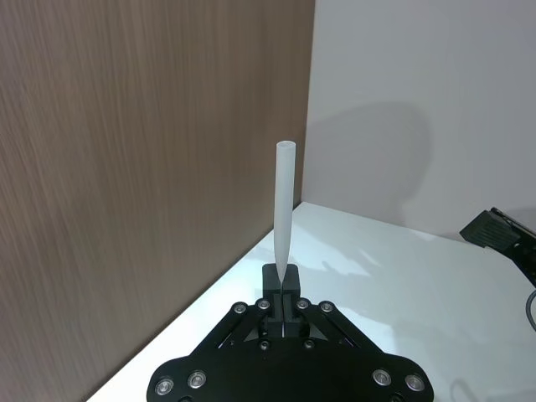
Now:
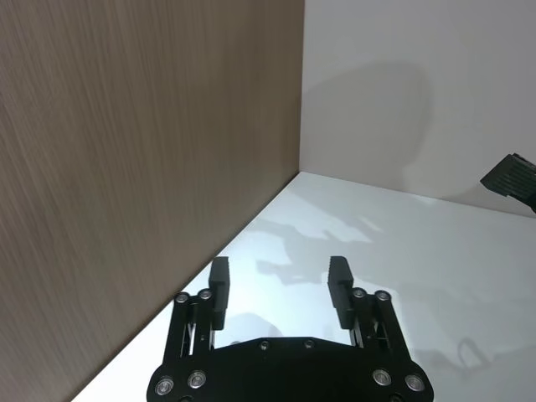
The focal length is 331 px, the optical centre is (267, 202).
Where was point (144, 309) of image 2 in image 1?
[141, 332]
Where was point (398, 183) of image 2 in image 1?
[397, 218]
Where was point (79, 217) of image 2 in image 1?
[86, 241]
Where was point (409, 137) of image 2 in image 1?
[408, 174]
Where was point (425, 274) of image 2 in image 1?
[420, 311]
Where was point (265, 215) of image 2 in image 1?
[266, 244]
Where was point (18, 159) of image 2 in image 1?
[37, 186]
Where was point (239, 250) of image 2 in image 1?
[237, 278]
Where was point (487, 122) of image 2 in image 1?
[485, 164]
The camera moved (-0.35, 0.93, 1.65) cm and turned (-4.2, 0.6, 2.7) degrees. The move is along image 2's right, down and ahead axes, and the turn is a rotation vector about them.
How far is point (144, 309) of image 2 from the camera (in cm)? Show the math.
In image 1: (141, 332)
Lens distortion: small
Corrected for the turn = (141, 332) rotated by (4.2, -0.6, -2.7) degrees = (146, 311)
Parallax in x = 146 - 144 = 2 px, too small to triangulate
Depth ≈ 41.4 cm
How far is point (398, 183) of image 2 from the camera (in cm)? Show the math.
In image 1: (397, 218)
Lens distortion: small
Corrected for the turn = (397, 218) rotated by (4.2, -0.6, -2.7) degrees = (393, 188)
Parallax in x = 393 - 398 = -5 px, too small to triangulate
Depth ≈ 72.3 cm
